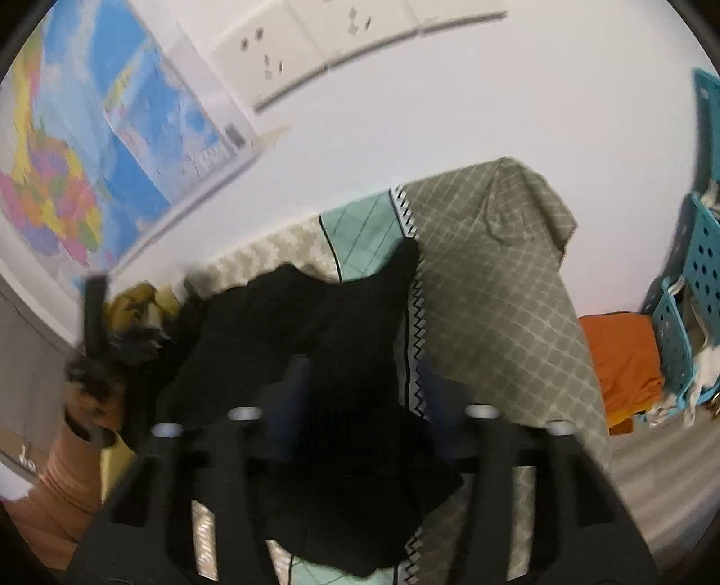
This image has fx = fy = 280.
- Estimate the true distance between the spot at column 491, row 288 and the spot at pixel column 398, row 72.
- 20.9 cm
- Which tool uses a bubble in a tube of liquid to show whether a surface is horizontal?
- A spirit level
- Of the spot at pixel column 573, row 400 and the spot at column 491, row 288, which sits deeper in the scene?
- The spot at column 491, row 288
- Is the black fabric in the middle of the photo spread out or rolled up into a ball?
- Spread out
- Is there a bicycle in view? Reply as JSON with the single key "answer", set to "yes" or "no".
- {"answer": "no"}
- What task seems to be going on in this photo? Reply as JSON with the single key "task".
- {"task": "handling or folding a black garment or cloth on a bed"}
